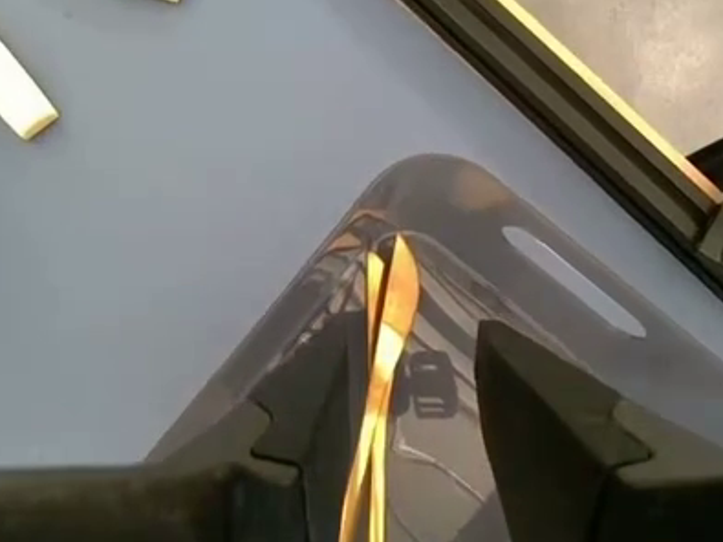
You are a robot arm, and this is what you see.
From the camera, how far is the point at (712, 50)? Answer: About 119.7cm.
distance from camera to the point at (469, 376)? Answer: About 25.0cm.
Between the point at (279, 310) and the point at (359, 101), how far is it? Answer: About 9.8cm.
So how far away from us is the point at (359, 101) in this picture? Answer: About 26.2cm.
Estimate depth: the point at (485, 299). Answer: About 25.1cm.
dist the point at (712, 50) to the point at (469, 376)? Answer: About 125.8cm.
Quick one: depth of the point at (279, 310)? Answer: About 25.1cm.
